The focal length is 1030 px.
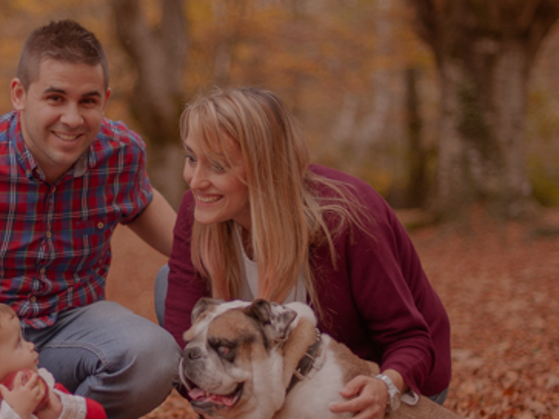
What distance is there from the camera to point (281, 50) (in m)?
26.9

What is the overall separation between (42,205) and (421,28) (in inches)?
510

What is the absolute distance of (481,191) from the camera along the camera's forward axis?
51.4 ft

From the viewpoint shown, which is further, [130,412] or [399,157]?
[399,157]

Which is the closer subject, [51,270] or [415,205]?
[51,270]

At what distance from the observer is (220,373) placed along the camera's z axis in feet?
11.7

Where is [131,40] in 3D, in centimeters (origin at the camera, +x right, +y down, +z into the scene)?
(-283, -323, 1963)

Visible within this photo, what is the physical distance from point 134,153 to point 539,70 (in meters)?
24.3

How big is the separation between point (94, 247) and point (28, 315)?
1.48ft

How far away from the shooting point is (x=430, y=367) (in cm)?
418

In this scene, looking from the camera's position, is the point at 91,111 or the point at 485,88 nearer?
the point at 91,111

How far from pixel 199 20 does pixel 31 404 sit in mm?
24402

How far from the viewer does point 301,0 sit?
3115cm

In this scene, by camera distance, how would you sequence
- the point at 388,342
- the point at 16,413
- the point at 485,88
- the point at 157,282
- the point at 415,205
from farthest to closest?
the point at 415,205 > the point at 485,88 > the point at 157,282 > the point at 388,342 > the point at 16,413

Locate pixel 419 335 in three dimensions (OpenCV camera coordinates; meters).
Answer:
(0.54, 0.50, 4.17)

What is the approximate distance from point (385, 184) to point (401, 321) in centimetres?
2311

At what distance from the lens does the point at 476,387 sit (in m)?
7.30

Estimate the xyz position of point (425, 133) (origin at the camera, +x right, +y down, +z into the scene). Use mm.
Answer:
(3812, -2014, 28372)

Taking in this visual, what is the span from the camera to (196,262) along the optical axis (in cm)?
425

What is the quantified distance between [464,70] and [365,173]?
1259 centimetres

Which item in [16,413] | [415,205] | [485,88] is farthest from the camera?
[415,205]

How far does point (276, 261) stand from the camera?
13.1 feet

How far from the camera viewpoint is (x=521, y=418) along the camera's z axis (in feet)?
20.4
